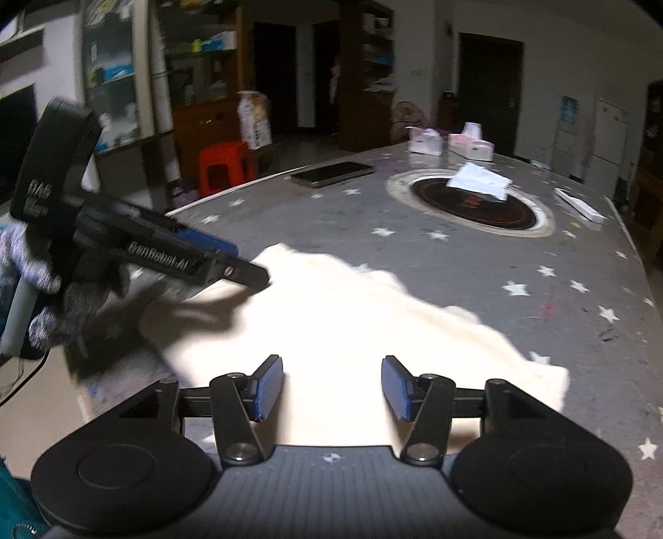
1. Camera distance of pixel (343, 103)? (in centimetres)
about 342.2 cm
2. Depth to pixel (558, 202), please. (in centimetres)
about 51.8 cm
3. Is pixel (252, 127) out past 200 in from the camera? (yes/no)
no
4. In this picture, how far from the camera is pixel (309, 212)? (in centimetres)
about 41.1 cm
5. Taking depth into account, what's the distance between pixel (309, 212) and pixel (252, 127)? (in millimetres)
about 1987 mm
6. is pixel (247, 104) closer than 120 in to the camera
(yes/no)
yes
